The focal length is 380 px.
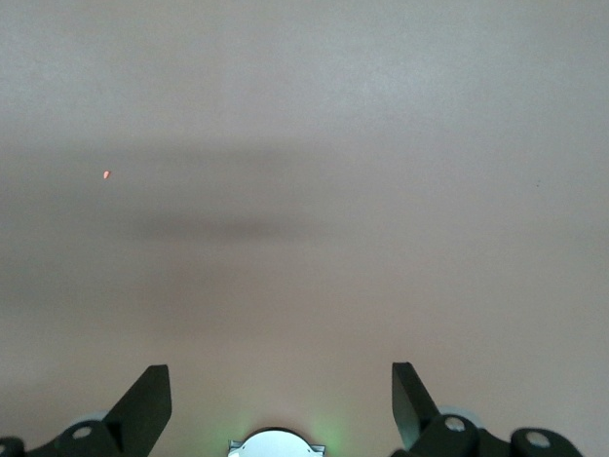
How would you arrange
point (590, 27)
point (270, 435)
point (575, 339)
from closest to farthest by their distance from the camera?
1. point (590, 27)
2. point (575, 339)
3. point (270, 435)

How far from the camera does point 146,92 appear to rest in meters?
0.536

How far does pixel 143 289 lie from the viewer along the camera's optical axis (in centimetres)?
62.5

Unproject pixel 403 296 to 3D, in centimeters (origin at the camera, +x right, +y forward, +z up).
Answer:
(16.3, 61.5, -11.2)

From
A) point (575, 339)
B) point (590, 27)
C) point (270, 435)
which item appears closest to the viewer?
point (590, 27)

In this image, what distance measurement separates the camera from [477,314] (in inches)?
24.42

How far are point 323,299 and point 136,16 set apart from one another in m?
0.493

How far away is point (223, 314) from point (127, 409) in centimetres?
53.2

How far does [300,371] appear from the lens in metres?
0.662

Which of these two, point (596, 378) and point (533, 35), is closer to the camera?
point (533, 35)

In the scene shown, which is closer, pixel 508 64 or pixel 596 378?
pixel 508 64

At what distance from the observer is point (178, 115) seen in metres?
0.544

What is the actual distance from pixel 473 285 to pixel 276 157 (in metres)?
0.374

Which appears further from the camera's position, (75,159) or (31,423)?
(31,423)

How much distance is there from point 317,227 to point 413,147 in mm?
185

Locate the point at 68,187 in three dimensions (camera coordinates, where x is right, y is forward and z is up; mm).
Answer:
(-363, 579, 63)

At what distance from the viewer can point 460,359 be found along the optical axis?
0.646 metres

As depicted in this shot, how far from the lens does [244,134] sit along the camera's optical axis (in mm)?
549

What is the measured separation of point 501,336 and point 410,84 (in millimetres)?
440

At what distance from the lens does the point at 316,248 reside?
1.955 feet

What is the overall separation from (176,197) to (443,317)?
47.2cm

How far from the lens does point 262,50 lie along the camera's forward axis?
0.515 metres

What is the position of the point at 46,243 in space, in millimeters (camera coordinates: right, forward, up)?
(-417, 606, -24)
